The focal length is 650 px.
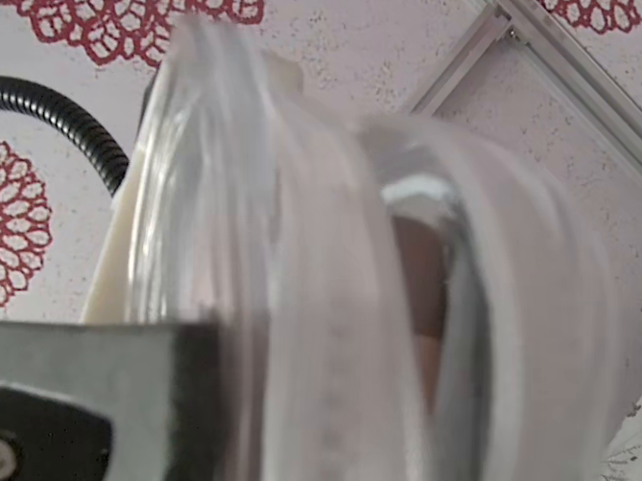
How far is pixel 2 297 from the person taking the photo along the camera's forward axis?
651 millimetres

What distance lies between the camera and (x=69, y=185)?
678mm

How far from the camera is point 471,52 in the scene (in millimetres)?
741

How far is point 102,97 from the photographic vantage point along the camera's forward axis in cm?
69.7

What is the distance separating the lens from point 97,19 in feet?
2.324

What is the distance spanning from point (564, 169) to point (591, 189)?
0.039 meters

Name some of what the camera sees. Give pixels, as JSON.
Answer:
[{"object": "case", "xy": [359, 431]}]

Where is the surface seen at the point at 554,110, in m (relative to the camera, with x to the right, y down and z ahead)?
(0.268, -0.133, 0.769)

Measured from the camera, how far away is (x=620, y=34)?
704 millimetres

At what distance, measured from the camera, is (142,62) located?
709 millimetres

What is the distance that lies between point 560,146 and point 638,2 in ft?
0.512

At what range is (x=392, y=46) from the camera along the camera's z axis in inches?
29.59

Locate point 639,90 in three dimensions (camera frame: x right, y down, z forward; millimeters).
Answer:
(348, -147, 734)

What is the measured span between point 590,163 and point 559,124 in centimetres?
5.6
